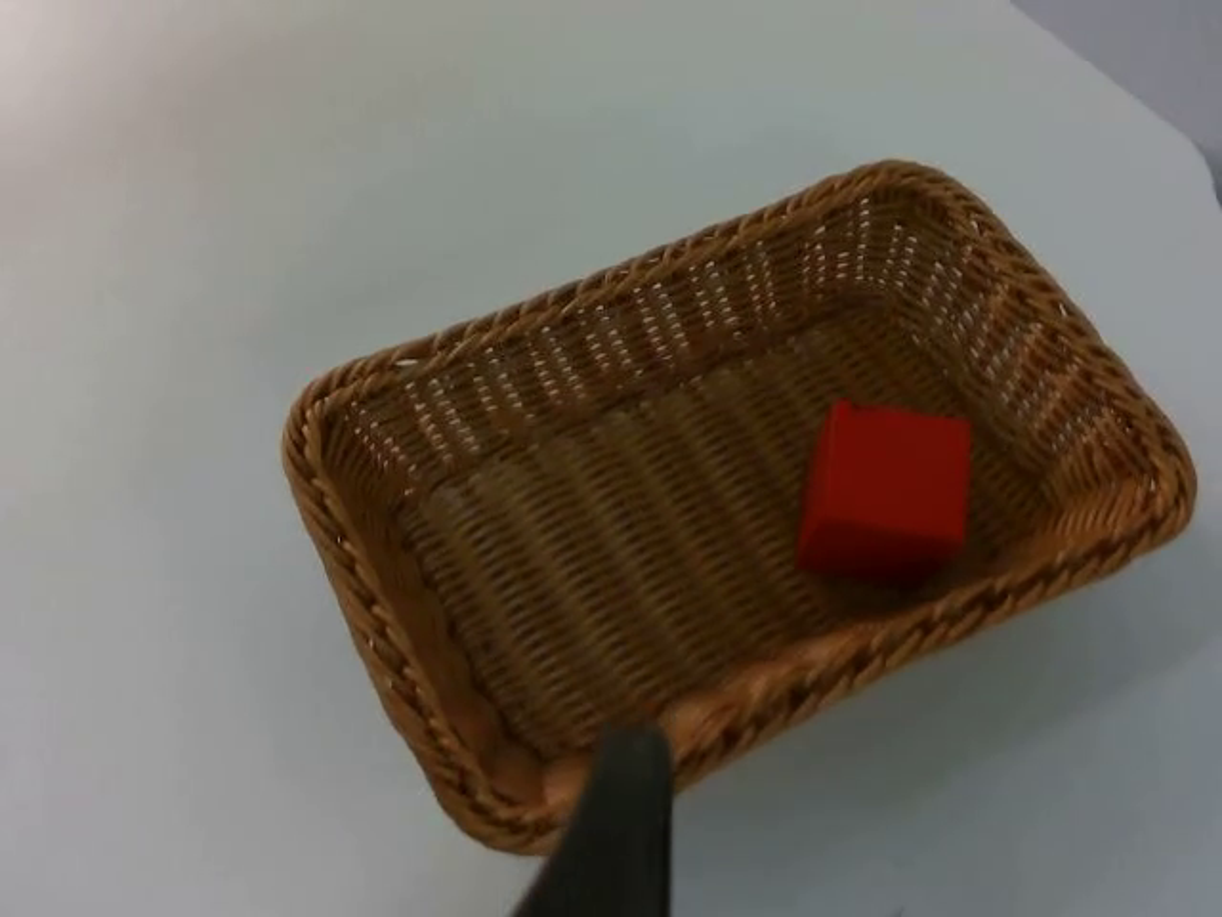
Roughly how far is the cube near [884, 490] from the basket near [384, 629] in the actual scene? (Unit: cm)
~17.7cm

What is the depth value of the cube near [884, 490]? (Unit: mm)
~404mm

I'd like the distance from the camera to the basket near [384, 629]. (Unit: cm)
~37.9cm

